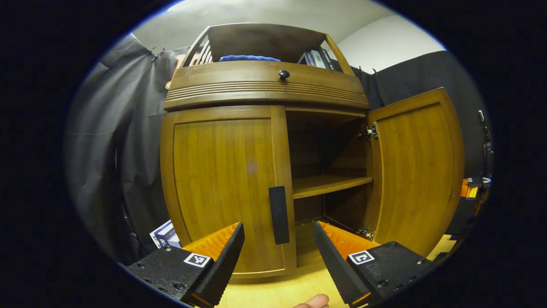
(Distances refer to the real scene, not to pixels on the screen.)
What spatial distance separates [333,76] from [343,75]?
49 millimetres

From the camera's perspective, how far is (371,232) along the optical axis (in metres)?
0.328

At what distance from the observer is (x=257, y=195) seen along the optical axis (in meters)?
0.266

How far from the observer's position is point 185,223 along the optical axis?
223 mm

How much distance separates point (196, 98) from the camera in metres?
0.250

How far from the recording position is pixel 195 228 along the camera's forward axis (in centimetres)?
22.9

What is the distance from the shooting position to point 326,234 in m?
0.110

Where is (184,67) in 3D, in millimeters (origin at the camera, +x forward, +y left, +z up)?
(252, 226, 251)

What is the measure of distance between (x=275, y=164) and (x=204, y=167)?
13.7 cm

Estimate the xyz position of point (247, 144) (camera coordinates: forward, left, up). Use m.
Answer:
(0.270, 0.049, 0.021)

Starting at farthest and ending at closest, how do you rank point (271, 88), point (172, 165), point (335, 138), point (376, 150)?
point (335, 138)
point (376, 150)
point (271, 88)
point (172, 165)

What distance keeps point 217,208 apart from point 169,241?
0.177 m

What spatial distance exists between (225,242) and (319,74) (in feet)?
1.416

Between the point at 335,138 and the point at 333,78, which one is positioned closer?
the point at 333,78

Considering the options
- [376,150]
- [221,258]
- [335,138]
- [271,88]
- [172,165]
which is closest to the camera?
[221,258]

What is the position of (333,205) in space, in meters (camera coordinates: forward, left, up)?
(0.579, -0.273, -0.266)

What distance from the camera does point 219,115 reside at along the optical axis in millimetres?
260

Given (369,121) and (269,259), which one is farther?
(369,121)

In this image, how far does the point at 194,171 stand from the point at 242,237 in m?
0.171

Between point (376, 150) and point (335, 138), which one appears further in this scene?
point (335, 138)

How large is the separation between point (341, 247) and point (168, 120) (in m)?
0.349

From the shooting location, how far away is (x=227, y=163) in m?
0.259

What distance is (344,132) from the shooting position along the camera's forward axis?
1.593ft
